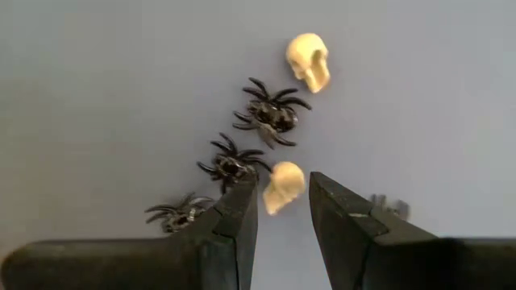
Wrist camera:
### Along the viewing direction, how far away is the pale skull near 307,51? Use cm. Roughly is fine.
About 10 centimeters

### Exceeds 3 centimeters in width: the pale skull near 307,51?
No

